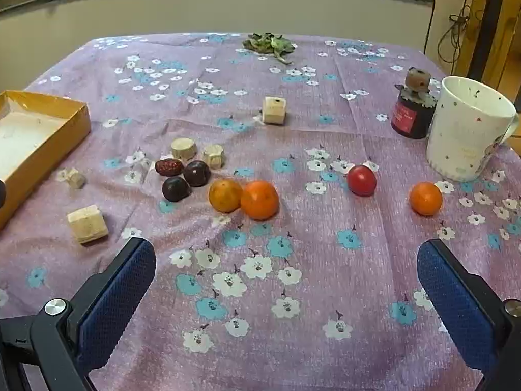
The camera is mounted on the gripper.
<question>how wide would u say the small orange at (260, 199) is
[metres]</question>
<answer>Roughly 0.033m.</answer>
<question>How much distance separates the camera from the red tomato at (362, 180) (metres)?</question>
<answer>Close to 0.307m.</answer>
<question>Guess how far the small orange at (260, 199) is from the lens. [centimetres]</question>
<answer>Looks like 27.2cm.</answer>
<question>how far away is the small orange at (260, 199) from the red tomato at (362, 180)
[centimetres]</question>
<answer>I'd say 10.6cm.</answer>
